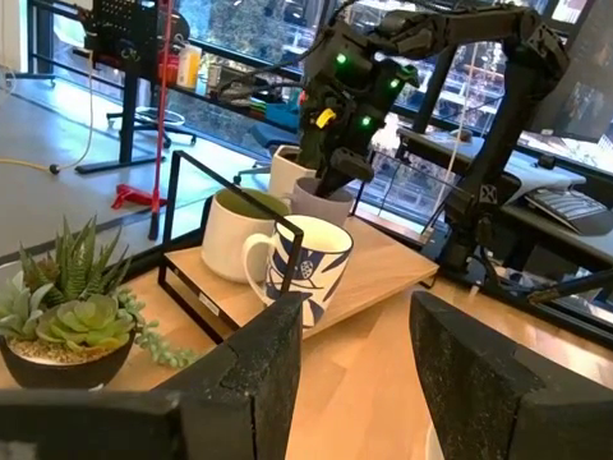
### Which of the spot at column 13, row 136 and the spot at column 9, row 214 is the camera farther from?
The spot at column 13, row 136.

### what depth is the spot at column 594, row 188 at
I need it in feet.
Around 9.8 ft.

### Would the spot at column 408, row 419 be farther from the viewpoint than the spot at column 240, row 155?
No.

